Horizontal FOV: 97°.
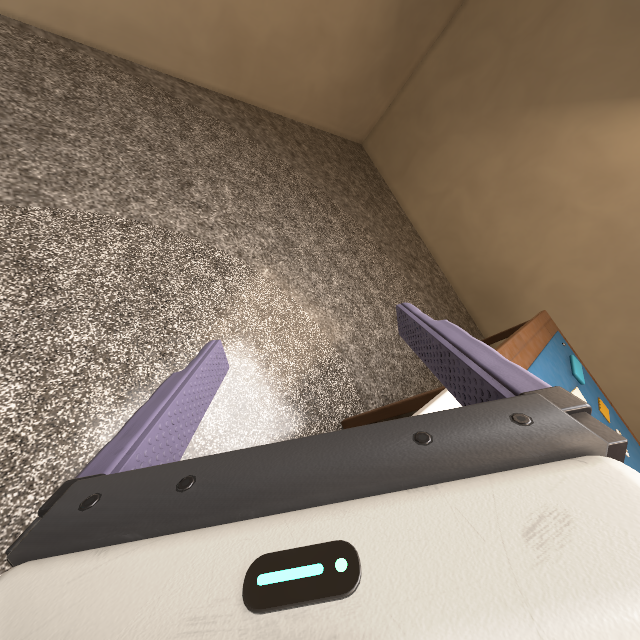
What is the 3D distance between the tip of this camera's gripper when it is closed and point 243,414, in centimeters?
111.0

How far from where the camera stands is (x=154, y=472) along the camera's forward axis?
0.243 feet

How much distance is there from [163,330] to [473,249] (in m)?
2.76

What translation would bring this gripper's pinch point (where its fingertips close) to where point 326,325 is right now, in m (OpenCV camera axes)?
(0.046, 0.021, 1.495)

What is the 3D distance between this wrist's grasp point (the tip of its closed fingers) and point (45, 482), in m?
1.09

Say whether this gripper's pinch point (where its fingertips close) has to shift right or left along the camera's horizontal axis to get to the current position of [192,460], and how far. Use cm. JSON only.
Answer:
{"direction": "left", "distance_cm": 2.8}

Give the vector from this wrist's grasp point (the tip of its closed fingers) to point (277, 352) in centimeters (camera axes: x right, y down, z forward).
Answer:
(-20.9, 15.3, 122.0)

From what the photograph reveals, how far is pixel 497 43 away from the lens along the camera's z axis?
2322 mm

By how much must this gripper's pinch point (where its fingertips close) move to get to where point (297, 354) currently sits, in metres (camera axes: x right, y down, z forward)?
(-0.113, 0.171, 1.282)

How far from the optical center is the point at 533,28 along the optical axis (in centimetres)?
215.2

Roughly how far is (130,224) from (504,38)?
3169mm

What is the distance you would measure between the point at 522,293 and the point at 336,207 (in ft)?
6.01

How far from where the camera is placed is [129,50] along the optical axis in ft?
5.85

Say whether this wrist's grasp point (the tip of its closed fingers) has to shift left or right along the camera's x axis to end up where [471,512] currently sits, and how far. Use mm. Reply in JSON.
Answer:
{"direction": "right", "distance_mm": 33}

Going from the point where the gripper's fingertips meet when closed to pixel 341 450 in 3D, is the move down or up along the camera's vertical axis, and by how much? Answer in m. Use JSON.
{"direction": "down", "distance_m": 0.020}

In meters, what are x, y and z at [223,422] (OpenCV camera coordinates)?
(-0.391, 0.416, 1.139)

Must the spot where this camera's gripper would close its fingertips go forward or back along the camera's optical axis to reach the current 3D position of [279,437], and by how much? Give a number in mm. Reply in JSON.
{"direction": "forward", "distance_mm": 1027}

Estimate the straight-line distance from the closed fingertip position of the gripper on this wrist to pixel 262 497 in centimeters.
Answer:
14.9

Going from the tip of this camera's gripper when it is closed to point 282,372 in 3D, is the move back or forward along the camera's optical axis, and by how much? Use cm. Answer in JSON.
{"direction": "forward", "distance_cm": 118.3}

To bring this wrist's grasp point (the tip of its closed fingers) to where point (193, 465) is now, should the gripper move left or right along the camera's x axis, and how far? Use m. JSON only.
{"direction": "left", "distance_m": 0.027}
